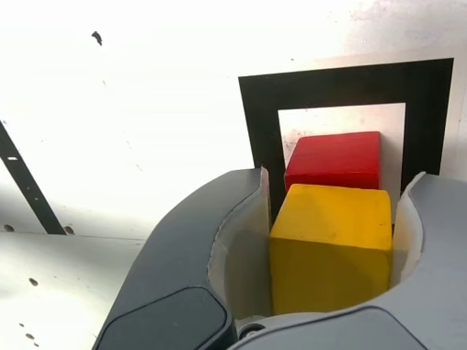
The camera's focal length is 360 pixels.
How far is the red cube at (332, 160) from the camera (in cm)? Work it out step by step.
Actual size ≈ 4.1 cm
Edges: (288, 161), (380, 160)
Size in pixels = sqrt((380 - 288)^2 + (161 - 160)^2) = 92 px
Distance from the camera = focal length * actual size / size in pixels = 360 * 4.1 / 92 = 16.0 cm
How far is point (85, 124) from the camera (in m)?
0.22
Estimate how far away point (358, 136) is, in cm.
17.6
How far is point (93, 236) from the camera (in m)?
0.28
